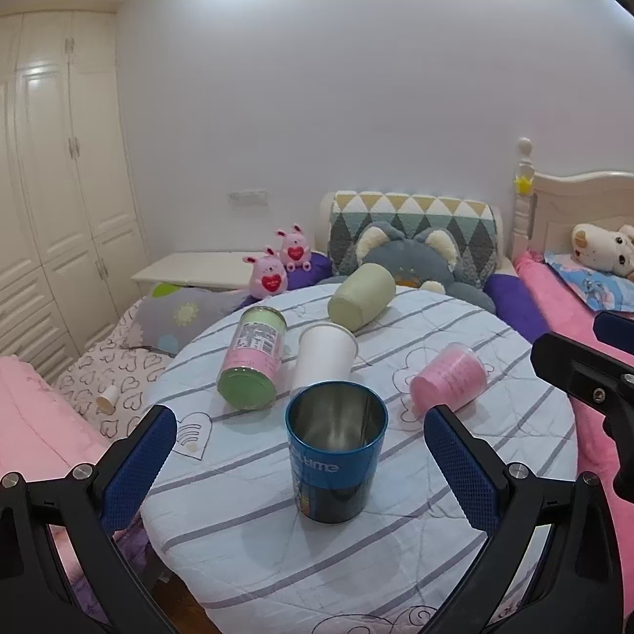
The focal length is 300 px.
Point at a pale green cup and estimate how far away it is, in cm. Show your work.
Position in the image: (361, 298)
Edge pixels: (343, 281), (378, 314)
Apparent size = sqrt((378 - 343)^2 + (314 - 281)^2) = 48 px
True size: about 7.4 cm
Depth = focal length * true size / apparent size = 300 * 7.4 / 48 = 46.2 cm
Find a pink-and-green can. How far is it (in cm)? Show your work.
Position in the image: (254, 359)
Edge pixels: (225, 353), (281, 362)
Apparent size = sqrt((281 - 225)^2 + (362 - 353)^2) = 57 px
True size: about 6.4 cm
Depth = focal length * true size / apparent size = 300 * 6.4 / 57 = 33.7 cm
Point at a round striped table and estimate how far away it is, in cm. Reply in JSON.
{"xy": [403, 561], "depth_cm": 16.5}
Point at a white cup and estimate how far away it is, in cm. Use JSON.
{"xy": [325, 359], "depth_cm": 31.5}
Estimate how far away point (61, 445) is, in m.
0.507
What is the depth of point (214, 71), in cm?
109.2
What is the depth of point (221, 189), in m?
1.459
